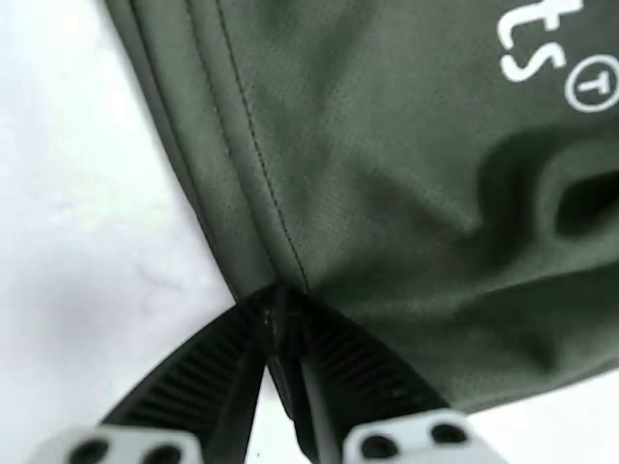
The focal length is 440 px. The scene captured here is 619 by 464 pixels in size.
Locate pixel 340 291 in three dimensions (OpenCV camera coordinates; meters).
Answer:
(0.010, 0.019, 0.136)

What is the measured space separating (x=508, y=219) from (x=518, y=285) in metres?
0.021

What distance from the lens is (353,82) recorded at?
119 mm

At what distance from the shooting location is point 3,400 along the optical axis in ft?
0.505

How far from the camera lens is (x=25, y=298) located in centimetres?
14.3

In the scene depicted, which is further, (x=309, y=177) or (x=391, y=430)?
(x=309, y=177)

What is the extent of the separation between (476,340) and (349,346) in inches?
2.13

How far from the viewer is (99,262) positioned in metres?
0.136

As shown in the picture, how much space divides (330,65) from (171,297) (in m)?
0.084

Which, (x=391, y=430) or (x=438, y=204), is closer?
(x=391, y=430)

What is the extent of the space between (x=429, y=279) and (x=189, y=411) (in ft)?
0.272

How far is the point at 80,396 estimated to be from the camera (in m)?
0.150

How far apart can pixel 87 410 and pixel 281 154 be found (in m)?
0.112

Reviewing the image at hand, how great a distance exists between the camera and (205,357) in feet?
0.321

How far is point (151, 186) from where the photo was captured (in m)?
0.129

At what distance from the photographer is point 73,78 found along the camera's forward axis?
12.4 centimetres

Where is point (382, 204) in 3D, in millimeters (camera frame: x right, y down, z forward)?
(22, -8, 131)

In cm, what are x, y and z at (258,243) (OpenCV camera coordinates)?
(-1.5, 0.4, 13.4)

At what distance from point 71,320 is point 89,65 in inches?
3.15

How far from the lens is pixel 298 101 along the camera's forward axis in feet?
0.395
